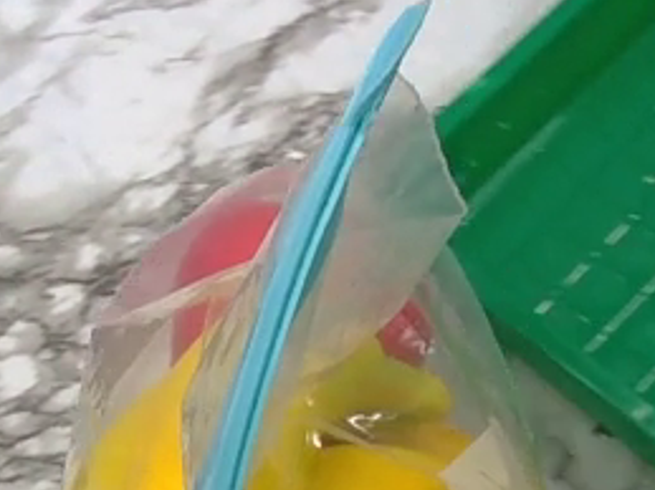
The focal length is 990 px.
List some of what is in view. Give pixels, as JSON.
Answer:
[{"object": "light blue zipper", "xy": [302, 263]}]

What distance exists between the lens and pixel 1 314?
1.560 ft

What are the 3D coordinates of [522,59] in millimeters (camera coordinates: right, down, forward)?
(80, -75, 432)

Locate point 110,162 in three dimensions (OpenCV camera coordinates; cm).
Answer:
(-11.1, -4.1, 51.0)

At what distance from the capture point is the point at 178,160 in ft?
1.66

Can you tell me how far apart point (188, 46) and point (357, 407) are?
0.38 metres

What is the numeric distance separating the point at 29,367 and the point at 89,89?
6.21 inches

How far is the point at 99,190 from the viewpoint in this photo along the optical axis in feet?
1.65

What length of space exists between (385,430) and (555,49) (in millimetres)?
292

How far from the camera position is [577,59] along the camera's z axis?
0.47 m

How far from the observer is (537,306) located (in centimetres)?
44.0

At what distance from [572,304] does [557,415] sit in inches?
1.99

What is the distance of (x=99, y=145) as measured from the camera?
0.52m

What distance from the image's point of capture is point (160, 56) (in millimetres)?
539

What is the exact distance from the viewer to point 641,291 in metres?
0.44
